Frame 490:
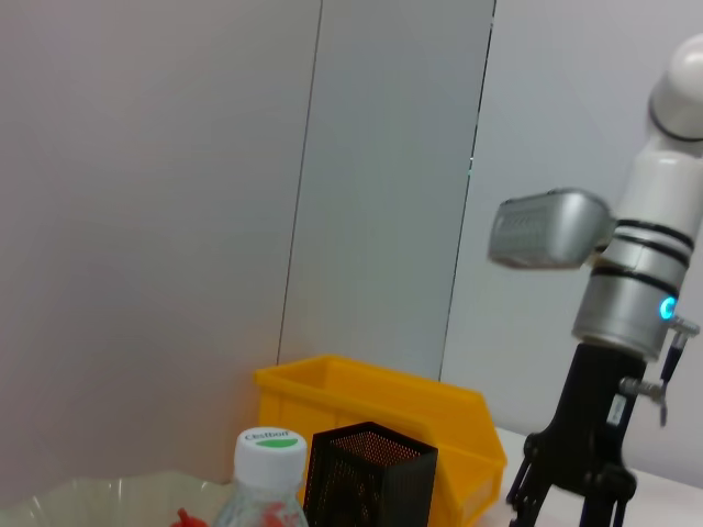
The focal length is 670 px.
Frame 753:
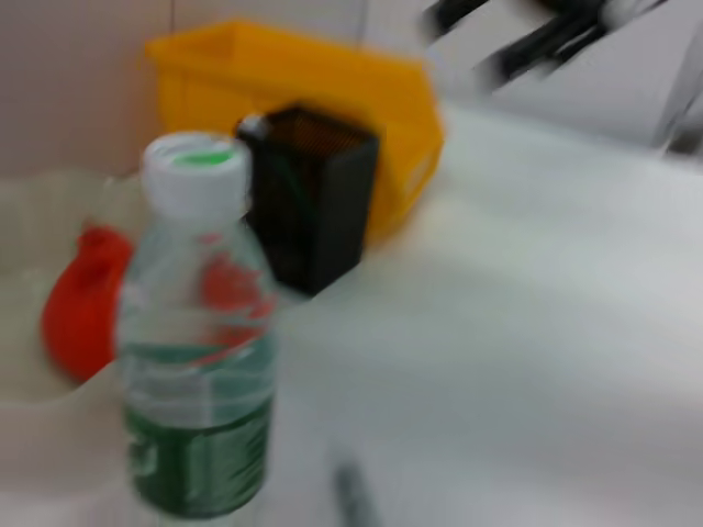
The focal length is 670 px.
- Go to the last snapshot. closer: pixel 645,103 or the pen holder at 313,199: pen holder at 313,199
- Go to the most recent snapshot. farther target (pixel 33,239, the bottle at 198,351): pixel 33,239
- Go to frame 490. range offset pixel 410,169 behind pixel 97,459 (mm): 342
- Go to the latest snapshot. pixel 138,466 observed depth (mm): 256
